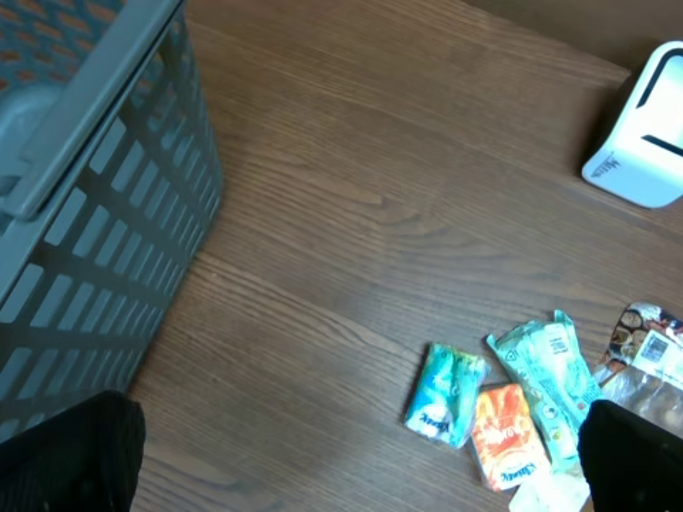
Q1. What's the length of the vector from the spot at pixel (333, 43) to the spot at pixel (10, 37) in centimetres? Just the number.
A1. 28.8

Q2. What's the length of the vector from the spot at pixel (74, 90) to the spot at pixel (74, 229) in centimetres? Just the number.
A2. 6.6

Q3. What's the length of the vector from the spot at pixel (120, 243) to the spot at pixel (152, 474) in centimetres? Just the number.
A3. 23.8

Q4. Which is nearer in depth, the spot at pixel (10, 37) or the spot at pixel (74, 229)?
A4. spot at pixel (74, 229)

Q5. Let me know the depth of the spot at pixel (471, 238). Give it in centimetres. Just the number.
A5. 44.5

